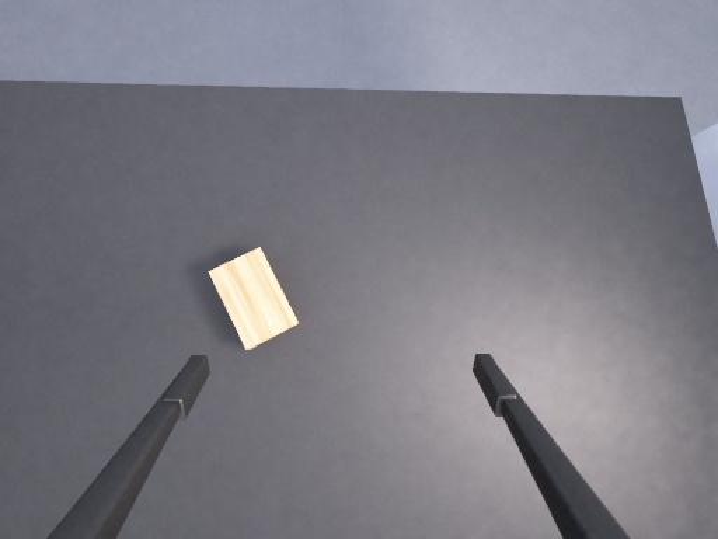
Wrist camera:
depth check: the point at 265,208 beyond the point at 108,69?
No.
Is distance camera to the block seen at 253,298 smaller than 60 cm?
Yes.
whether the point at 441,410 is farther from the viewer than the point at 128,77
No.
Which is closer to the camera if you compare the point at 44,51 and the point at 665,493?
point at 665,493
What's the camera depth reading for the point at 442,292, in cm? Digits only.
28.5
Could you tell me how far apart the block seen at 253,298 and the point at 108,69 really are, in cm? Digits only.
115.6
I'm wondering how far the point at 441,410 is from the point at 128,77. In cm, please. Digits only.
121.9
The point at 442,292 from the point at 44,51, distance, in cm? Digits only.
133.6
